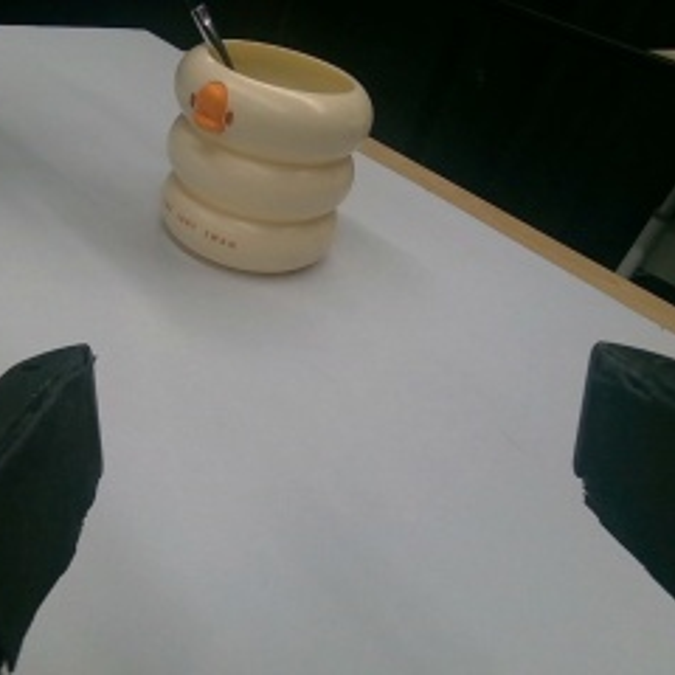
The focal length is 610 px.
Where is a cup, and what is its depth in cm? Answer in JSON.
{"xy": [268, 130], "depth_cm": 28.3}
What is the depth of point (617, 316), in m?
0.405
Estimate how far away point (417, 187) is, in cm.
50.8
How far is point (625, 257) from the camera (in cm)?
161.1
